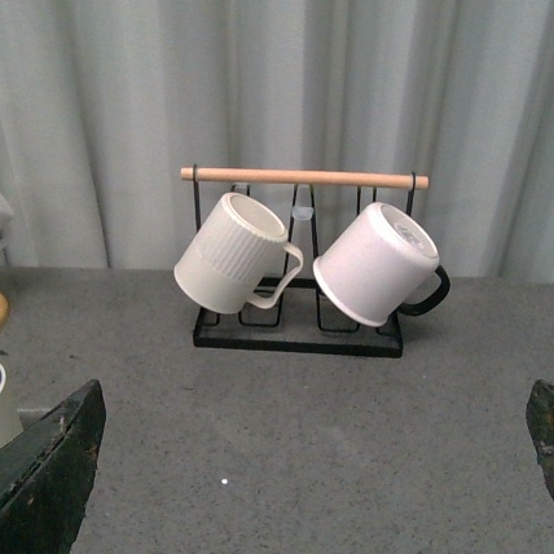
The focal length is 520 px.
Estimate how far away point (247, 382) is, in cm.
51.7
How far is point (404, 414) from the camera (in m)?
0.48
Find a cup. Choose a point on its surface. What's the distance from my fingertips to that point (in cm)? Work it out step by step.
Where the fingertips would meet: at (304, 393), depth ≈ 10.0 cm
Cup: at (241, 240), depth ≈ 48.6 cm
Forward = object depth - fingertip depth = 48.6 - 10.0 = 38.6 cm
Right of the fingertips ≈ -2.9 cm
Down from the fingertips ≈ -5.8 cm
Distance = sqrt(forward^2 + right^2 + down^2) = sqrt(38.6^2 + (-2.9)^2 + (-5.8)^2) = 39.1 cm
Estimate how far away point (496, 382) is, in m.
0.51
